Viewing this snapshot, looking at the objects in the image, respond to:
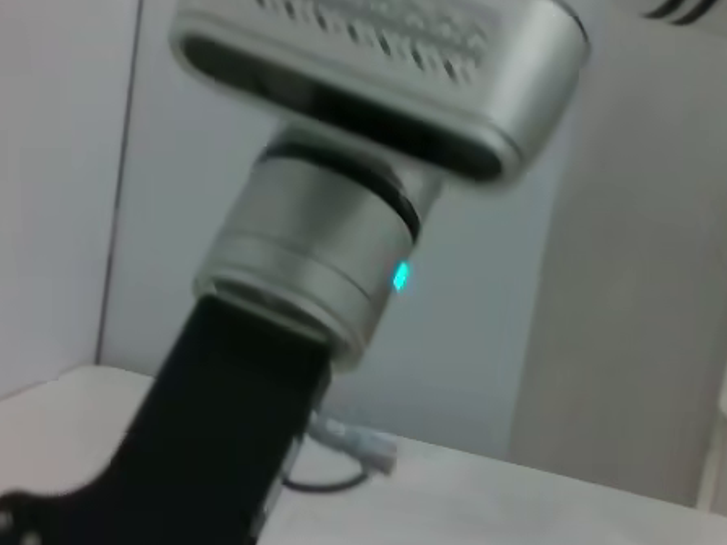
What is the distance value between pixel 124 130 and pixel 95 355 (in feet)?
0.69

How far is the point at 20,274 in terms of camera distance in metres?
0.77

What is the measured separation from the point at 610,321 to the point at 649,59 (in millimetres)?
491

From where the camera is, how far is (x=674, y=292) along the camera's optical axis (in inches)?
73.42

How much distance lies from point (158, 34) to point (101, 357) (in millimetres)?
300

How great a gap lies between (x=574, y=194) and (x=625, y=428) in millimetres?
460

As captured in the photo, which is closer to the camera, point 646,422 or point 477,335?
point 477,335

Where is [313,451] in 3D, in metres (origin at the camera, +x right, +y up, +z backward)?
(-0.040, -0.143, -0.795)

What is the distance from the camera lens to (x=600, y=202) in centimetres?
185.3

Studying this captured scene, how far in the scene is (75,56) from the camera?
0.79 m

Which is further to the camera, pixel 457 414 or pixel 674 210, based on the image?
pixel 674 210

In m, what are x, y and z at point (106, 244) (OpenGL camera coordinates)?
(-0.233, 0.025, -0.901)

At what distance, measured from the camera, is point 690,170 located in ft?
6.02

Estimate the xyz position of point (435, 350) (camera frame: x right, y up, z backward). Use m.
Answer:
(0.063, -0.069, -0.873)

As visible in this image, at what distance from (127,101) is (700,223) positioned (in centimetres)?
126.9

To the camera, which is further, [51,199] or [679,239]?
[679,239]

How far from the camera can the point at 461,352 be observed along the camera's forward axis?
0.87 m

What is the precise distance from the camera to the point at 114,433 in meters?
0.76

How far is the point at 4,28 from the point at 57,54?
75mm

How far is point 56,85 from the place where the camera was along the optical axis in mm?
768

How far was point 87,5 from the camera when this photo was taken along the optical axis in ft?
2.60
